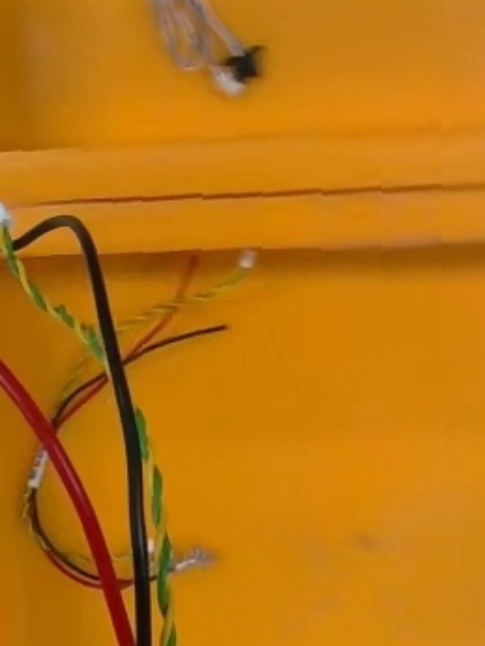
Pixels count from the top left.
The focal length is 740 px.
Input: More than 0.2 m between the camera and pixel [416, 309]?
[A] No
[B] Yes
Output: [B] Yes
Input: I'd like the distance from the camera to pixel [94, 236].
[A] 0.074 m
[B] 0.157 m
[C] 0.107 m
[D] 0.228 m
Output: [D] 0.228 m
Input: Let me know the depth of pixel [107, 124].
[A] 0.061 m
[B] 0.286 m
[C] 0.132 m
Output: [B] 0.286 m
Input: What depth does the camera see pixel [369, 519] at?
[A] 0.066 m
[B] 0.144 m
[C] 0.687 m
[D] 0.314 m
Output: [D] 0.314 m
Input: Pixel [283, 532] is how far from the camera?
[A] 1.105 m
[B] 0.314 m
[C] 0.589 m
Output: [B] 0.314 m
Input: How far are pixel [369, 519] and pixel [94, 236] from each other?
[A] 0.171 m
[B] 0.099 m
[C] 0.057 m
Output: [A] 0.171 m
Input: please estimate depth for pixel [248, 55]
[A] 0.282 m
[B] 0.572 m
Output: [A] 0.282 m
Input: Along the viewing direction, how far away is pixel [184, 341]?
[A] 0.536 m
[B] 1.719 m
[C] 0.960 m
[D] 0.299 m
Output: [D] 0.299 m
